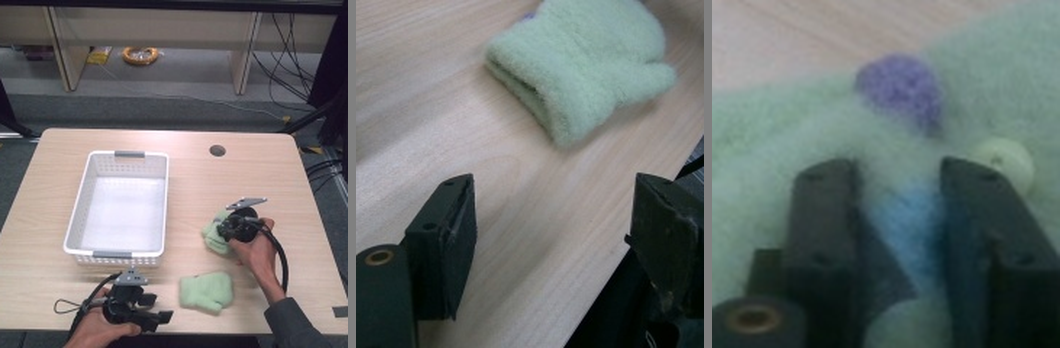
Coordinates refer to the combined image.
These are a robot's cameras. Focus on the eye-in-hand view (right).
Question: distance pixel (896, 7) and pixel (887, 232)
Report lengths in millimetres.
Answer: 66 millimetres.

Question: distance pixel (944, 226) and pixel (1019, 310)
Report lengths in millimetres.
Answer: 21 millimetres.

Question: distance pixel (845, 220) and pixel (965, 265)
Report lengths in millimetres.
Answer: 15 millimetres.

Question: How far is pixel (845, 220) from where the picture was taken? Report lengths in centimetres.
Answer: 8.0 centimetres.

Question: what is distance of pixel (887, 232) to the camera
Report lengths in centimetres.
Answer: 8.9 centimetres.

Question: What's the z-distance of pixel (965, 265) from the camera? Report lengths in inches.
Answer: 3.1 inches.

